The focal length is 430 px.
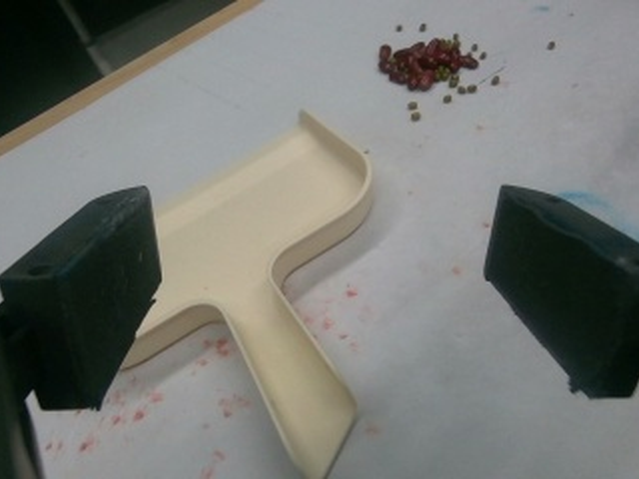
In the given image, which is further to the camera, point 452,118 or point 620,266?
point 452,118

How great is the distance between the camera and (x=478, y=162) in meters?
0.23

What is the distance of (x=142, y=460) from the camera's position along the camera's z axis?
0.16 metres

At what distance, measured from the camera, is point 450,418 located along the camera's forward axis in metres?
0.15

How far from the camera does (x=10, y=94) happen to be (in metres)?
1.46

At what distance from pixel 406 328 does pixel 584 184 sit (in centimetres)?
10.9

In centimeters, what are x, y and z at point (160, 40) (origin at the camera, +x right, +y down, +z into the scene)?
(-61.0, -76.3, 162.3)

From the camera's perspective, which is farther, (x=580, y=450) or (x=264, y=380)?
(x=264, y=380)

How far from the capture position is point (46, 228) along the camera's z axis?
0.27m

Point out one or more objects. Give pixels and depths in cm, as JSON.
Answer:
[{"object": "cream dustpan", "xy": [262, 224], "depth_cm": 23.2}]

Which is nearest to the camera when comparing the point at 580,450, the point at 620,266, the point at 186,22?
the point at 620,266

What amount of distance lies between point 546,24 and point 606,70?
0.07 metres

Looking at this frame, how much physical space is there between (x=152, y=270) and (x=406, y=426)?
0.10 m

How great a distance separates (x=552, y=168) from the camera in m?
0.21

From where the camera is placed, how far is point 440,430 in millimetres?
147

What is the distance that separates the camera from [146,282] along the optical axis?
3.63 inches

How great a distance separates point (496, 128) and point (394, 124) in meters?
0.06

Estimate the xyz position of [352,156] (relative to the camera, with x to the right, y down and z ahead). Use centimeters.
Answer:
(1.8, -4.5, 23.8)
